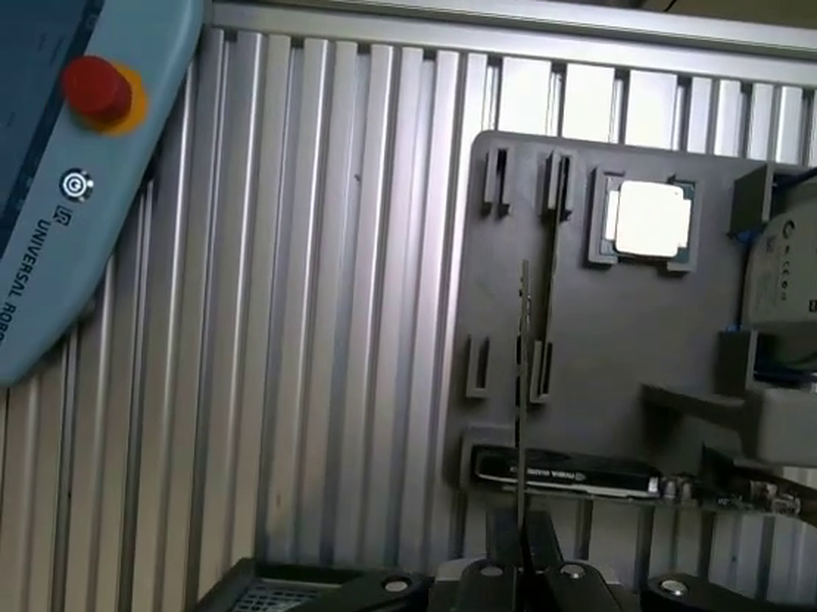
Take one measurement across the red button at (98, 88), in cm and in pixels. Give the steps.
Real span ≈ 2.9 cm
Opposite edges: (75, 112), (117, 70)
Apparent span = √((117 − 75)² + (112 − 70)²) = 59 px
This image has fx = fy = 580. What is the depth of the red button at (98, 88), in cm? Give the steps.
Distance from the camera = focal length × real span / apparent span = 580 × 2.9 / 59 = 28.5 cm
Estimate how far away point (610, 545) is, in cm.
36.4
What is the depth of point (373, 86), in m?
0.350
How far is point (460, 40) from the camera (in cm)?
35.2
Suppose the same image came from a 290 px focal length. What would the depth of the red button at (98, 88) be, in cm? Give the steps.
Distance from the camera = focal length × real span / apparent span = 290 × 2.9 / 59 = 14.3 cm
